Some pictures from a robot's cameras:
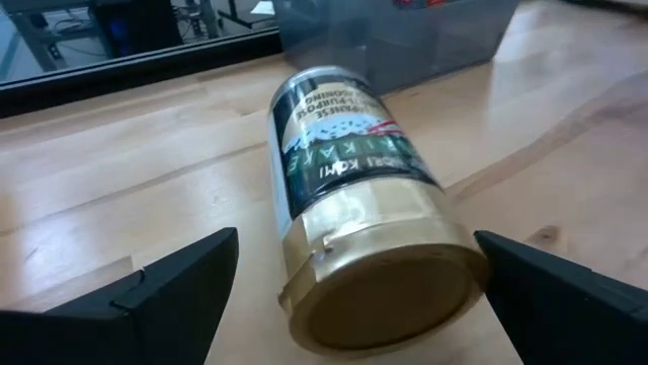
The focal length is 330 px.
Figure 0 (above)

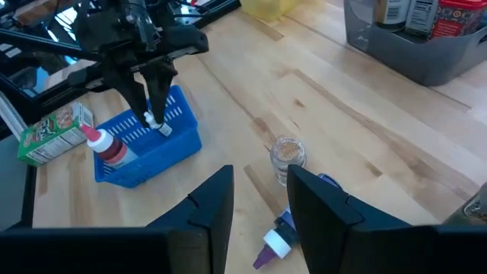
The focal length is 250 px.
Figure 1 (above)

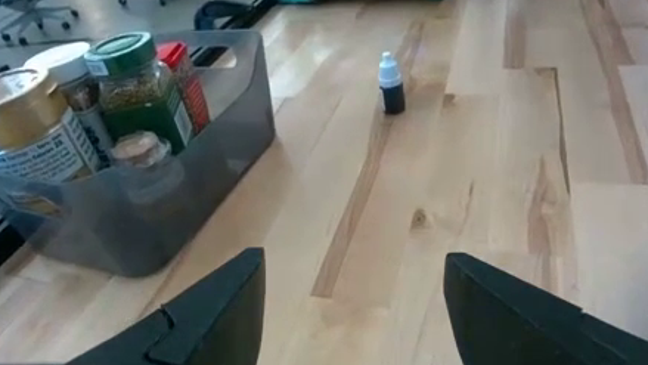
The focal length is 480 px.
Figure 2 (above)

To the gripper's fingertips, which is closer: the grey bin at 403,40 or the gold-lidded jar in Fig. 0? The gold-lidded jar.
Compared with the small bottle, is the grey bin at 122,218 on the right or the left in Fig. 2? Left.
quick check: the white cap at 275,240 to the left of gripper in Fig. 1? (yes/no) No.
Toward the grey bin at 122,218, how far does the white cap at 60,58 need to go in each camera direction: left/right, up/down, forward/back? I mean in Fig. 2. 0.060 meters to the right, 0.101 meters down, 0.048 meters back.
